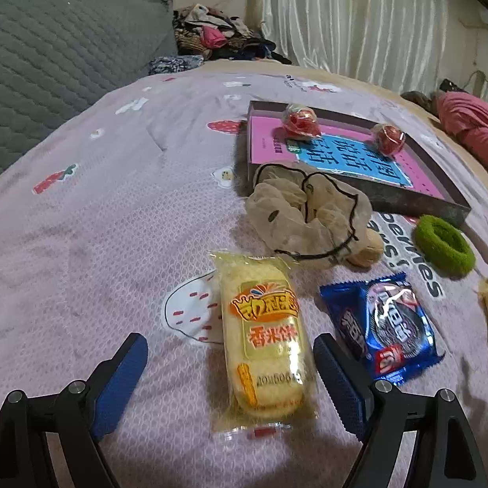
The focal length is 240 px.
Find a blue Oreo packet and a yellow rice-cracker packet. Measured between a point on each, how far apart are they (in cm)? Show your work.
Blue Oreo packet: at (382, 327), depth ≈ 12.0 cm
Yellow rice-cracker packet: at (264, 347), depth ≈ 10.8 cm
Offset across the image ≈ 7.3 cm
Depth offset = 12.0 - 10.8 = 1.2 cm
Total distance = √(offset across the image² + depth offset²) = √(7.3² + 1.2²) = 7.4 cm
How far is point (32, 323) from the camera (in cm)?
12.9
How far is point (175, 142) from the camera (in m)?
0.287
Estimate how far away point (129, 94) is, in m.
0.462
